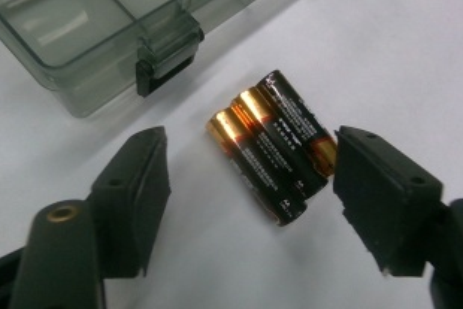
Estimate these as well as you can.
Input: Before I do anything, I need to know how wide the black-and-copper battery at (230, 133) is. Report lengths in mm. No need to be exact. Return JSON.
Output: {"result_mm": 11}
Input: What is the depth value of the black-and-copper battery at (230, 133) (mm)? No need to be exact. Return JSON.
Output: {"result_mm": 126}
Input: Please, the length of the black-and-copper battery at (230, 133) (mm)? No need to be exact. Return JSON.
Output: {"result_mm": 50}
